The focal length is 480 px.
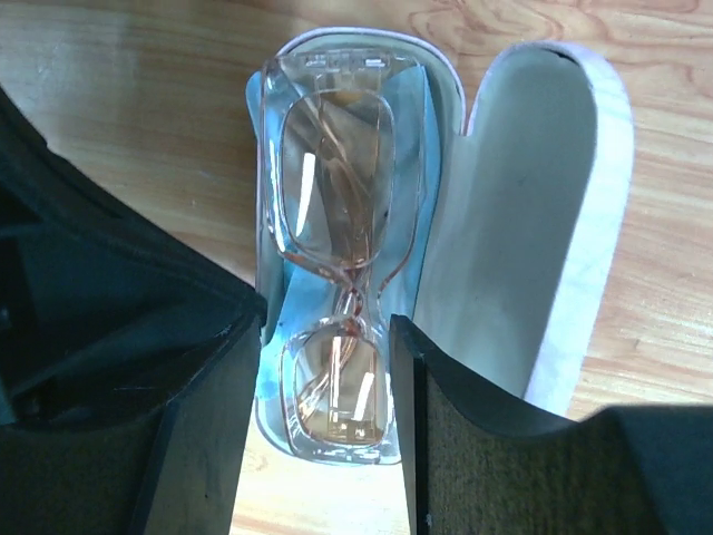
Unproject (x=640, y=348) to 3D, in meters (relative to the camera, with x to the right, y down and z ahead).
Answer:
(0.108, 0.031, 0.185)

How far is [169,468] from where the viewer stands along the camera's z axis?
7.2cm

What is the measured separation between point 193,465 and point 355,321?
8.0 cm

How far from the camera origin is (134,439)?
0.061 metres

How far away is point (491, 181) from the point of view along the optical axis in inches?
5.52

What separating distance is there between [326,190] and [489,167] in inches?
1.89

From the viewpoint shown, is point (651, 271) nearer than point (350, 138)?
No

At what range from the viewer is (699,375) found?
0.617ft

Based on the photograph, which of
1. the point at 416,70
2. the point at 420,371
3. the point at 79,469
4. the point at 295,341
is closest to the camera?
the point at 79,469

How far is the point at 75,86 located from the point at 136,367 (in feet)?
0.329

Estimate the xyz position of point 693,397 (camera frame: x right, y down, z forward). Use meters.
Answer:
(0.133, 0.051, 0.192)

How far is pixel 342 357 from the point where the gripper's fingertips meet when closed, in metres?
0.017

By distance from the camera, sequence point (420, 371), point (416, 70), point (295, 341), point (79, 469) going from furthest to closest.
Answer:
point (295, 341)
point (416, 70)
point (420, 371)
point (79, 469)

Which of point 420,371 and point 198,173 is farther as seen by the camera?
point 198,173

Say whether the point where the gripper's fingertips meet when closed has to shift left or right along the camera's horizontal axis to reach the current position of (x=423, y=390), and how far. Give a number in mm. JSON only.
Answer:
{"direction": "right", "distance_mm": 24}

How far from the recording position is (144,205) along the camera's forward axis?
0.176 meters

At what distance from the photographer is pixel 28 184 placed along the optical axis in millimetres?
85

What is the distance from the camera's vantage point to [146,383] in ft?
0.292

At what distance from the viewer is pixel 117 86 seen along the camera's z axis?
16.0 centimetres

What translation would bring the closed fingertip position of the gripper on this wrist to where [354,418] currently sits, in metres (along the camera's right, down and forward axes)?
(0.010, 0.034, 0.018)

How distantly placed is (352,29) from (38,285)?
0.351 ft

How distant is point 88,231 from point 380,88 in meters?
0.085

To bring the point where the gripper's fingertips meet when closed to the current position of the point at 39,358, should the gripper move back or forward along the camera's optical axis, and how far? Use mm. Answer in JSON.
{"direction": "back", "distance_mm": 40}

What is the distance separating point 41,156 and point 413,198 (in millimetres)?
98

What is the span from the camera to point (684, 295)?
17.6 cm

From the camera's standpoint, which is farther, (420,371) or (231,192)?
(231,192)

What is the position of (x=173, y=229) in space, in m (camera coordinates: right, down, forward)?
(-0.069, -0.015, 0.179)
